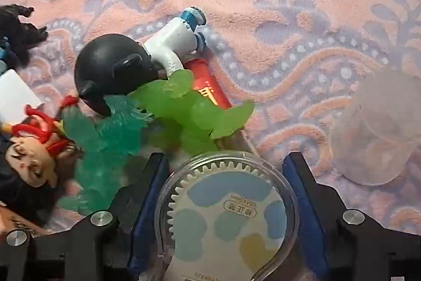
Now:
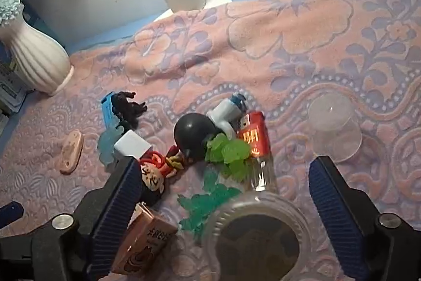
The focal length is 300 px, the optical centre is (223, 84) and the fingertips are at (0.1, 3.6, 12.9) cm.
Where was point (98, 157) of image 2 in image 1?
out of view
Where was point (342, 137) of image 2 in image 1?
[380, 143]
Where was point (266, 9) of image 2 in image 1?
out of view
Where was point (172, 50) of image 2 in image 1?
out of view
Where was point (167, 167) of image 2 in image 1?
[57, 141]
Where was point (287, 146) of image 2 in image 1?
[289, 144]
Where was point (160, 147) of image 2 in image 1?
[56, 103]
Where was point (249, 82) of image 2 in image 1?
[221, 21]
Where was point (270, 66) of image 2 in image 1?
[254, 3]
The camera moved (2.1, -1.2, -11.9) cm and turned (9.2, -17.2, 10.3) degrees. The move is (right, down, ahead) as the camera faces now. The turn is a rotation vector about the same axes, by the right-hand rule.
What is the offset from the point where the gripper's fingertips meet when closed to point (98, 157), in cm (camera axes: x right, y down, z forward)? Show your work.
In image 1: out of view, so can't triangulate
Depth ~ 29.4 cm
Right of the camera ~ -13.4 cm
Down from the camera ~ 7.9 cm
From the fingertips = (right, down, depth) - fingertips = (-13.4, 7.9, 29.4) - (0.1, 3.6, 12.9) = (-13.5, 4.3, 16.5) cm
If I closed now, would that point be between the fingertips? no
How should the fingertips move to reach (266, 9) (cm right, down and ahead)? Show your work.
In image 1: out of view, so can't triangulate
Depth ~ 34.3 cm
Right of the camera ~ 5.1 cm
Down from the camera ~ -8.8 cm
From the fingertips = (right, down, depth) - fingertips = (5.1, -8.8, 34.3) - (0.1, 3.6, 12.9) = (5.0, -12.4, 21.4) cm
If I closed now, would that point be between the fingertips? no
